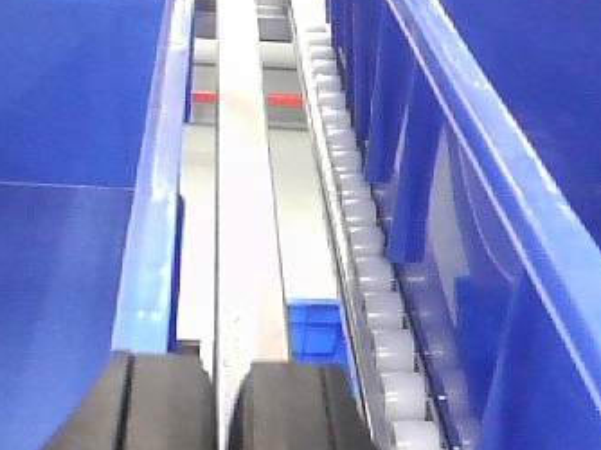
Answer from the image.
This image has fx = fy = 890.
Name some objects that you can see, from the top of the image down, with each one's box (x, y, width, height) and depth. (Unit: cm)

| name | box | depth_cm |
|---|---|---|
| white round object | [331, 149, 31, 26] | 66.3 |
| white round object | [342, 198, 36, 27] | 60.8 |
| white round object | [362, 290, 43, 39] | 52.2 |
| white round object | [372, 329, 44, 44] | 49.4 |
| white round object | [381, 371, 47, 48] | 46.3 |

